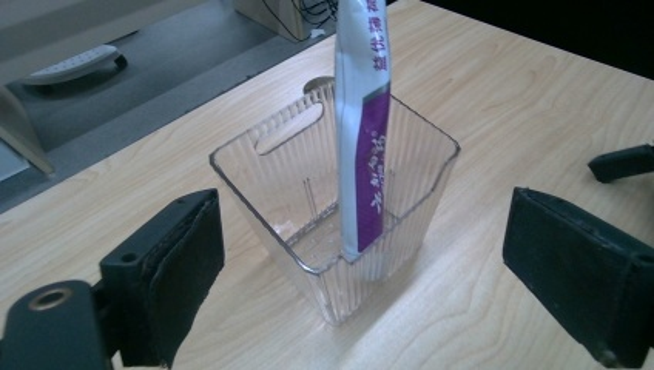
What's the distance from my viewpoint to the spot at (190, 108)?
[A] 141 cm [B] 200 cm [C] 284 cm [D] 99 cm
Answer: A
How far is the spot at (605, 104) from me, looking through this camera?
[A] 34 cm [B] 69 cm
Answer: A
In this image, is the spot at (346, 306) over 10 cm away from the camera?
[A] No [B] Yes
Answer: B
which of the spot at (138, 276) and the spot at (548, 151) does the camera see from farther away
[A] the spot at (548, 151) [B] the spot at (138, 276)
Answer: A
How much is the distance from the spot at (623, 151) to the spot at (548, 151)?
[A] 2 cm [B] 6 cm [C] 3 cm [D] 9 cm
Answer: B
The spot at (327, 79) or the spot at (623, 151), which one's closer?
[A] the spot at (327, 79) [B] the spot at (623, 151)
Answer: B
